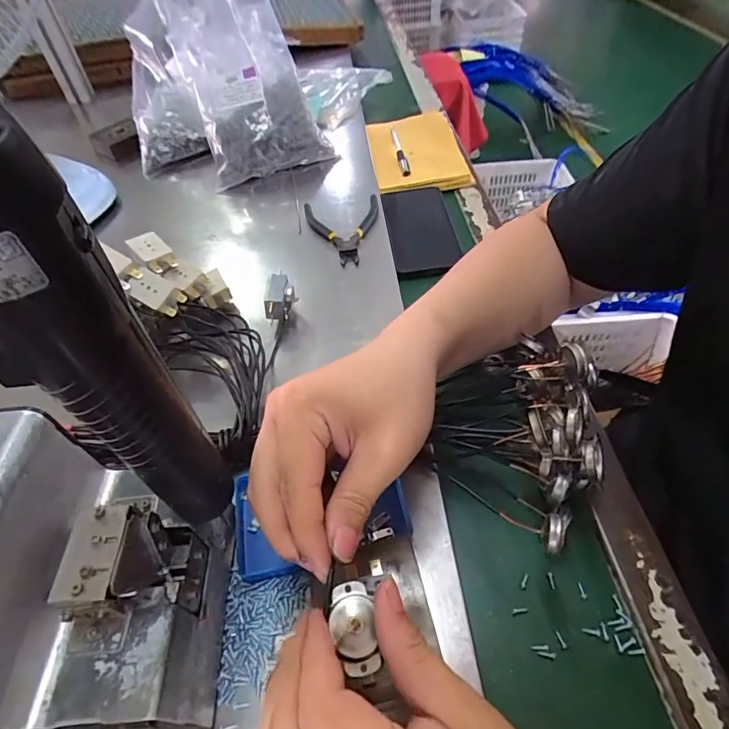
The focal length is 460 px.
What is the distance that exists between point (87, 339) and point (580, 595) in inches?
12.36

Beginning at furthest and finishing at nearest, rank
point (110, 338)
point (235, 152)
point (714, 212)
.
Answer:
point (235, 152) > point (714, 212) > point (110, 338)

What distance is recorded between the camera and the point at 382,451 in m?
0.228

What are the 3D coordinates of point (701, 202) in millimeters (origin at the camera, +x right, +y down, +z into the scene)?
(207, -100, 284)

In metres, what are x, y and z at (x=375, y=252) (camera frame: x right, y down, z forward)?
(0.013, -0.126, 0.519)

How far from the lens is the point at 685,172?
0.924ft

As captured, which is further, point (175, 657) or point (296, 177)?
point (296, 177)

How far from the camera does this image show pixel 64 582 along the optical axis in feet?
0.676

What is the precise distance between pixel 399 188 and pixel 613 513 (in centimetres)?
47.5

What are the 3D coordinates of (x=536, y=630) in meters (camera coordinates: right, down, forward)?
(0.106, 0.164, 0.285)

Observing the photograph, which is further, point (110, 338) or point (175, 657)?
point (175, 657)

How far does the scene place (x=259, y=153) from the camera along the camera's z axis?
621 millimetres

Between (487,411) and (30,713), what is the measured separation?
0.306 metres

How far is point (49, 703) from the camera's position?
0.198 meters

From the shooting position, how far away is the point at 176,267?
1.418ft

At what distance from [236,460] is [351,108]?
2.240ft

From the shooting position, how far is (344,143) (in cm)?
70.9

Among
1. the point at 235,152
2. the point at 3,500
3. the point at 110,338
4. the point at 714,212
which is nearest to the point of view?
the point at 110,338

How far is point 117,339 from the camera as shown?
0.144m

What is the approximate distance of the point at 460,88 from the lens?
1.645m

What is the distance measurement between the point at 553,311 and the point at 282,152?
17.45 inches

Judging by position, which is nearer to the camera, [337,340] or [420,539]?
[420,539]

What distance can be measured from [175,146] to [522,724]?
76.8 cm
